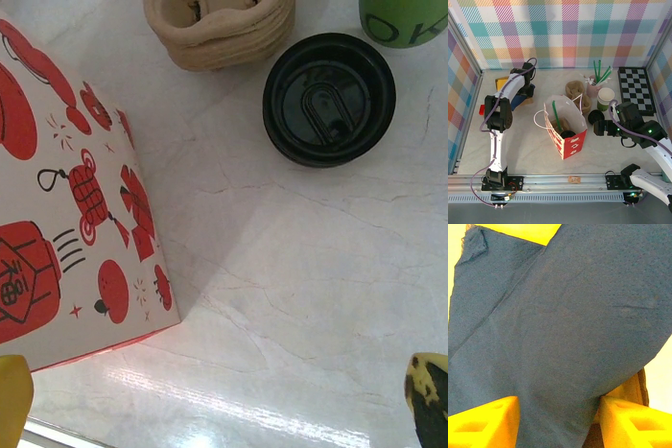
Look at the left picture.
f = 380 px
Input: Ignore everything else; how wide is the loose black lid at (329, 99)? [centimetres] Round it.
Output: Something like 9 cm.
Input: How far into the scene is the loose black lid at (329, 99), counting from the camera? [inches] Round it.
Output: 11 in from the camera.
